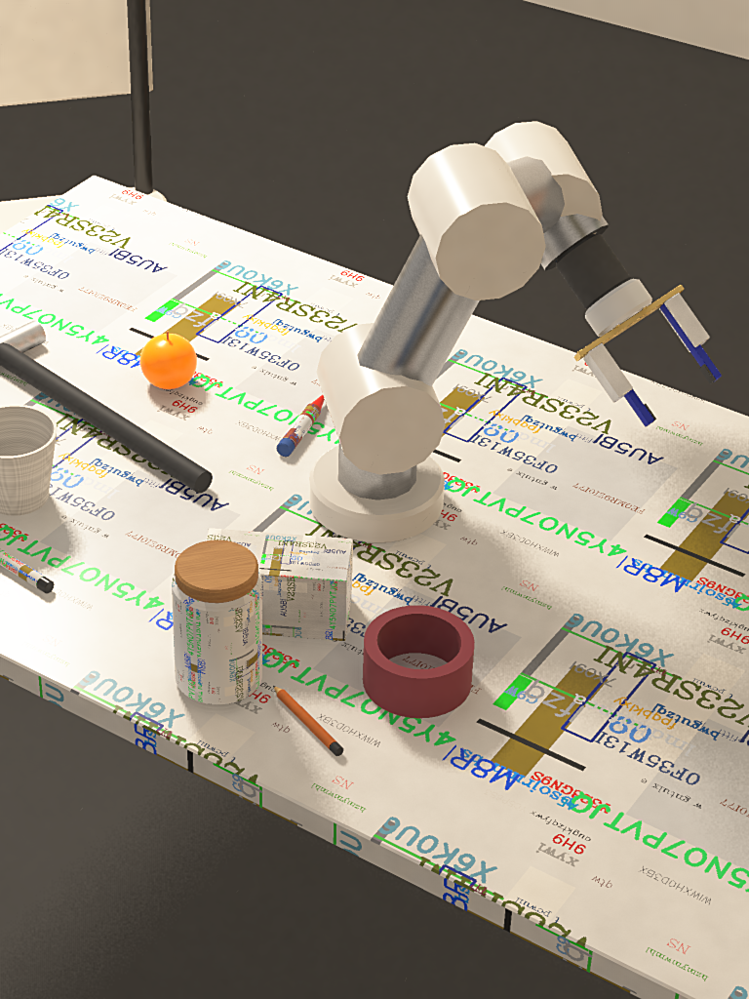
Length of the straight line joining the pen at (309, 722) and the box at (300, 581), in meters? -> about 0.14 m
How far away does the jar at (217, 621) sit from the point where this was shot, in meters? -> about 1.89 m
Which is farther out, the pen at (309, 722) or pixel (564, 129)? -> pixel (564, 129)
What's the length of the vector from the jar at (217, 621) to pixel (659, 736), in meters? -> about 0.41 m
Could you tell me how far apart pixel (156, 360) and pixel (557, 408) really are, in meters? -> about 0.43 m
